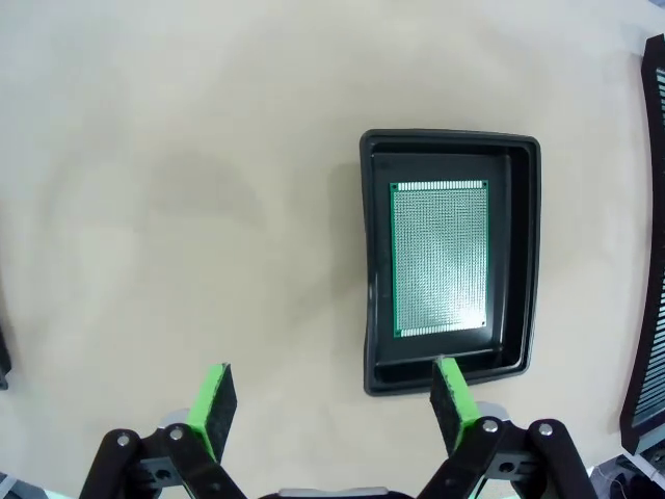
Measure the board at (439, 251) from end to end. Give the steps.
True span ≈ 12.1 cm
Opposite edges: (438, 181), (442, 332)
Span in pixels = √((442 − 438)² + (332 − 181)²) = 151 px
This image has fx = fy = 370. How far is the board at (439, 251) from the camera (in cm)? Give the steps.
Depth = focal length × true span ÷ span in pixels = 370 × 12.1 ÷ 151 = 29.6 cm
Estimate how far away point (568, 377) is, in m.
0.32
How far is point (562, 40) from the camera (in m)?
0.26
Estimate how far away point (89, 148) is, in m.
0.25
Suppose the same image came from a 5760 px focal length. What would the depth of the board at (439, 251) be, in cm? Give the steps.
Depth = focal length × true span ÷ span in pixels = 5760 × 12.1 ÷ 151 = 461.6 cm
